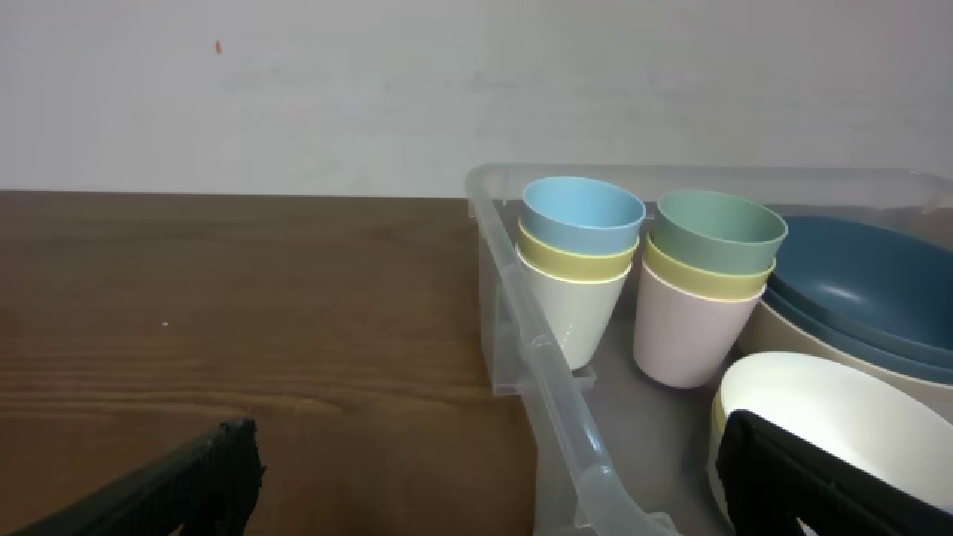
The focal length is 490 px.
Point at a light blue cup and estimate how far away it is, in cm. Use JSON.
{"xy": [581, 200], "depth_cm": 32.6}
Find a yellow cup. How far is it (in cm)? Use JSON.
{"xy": [716, 285], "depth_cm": 27.6}
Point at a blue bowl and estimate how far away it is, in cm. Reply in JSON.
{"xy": [861, 274], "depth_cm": 38.3}
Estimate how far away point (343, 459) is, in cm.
28.3
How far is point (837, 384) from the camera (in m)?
0.27
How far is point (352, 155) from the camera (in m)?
0.58
